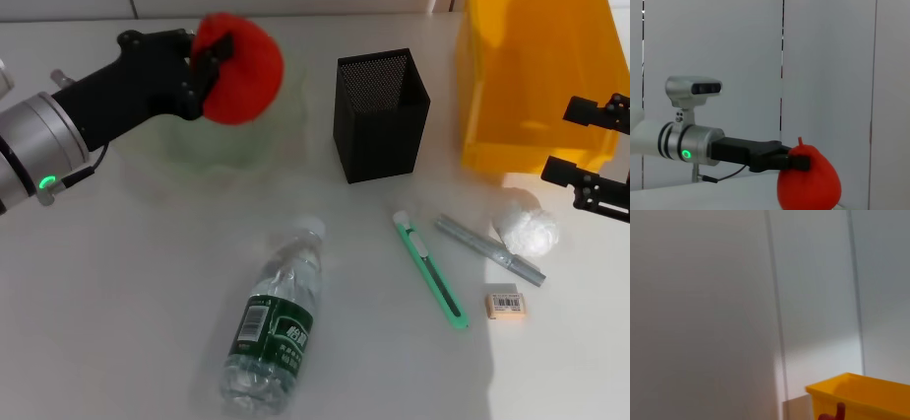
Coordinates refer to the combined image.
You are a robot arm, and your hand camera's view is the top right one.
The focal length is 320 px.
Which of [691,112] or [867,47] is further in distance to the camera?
[867,47]

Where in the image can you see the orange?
(808,185)

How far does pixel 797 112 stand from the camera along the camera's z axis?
94.7cm

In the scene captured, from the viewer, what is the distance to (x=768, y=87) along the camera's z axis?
3.326ft

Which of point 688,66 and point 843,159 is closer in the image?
point 843,159

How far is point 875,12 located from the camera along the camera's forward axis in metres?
0.66

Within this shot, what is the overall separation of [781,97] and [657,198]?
455 mm

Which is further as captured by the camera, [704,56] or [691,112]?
[704,56]

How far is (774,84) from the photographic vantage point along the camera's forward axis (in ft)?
3.35

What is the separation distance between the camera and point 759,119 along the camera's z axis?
3.323ft

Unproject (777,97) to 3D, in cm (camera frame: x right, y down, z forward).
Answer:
(2.5, -2.2, 103.0)

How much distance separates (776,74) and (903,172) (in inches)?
20.67

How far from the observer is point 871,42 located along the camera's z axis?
2.193ft

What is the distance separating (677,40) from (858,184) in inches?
23.41

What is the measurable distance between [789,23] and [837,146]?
0.41m

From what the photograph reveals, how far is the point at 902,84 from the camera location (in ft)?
1.96

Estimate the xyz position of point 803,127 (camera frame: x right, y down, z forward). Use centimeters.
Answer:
(9.5, 6.6, 91.9)

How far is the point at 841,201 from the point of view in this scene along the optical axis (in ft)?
2.54
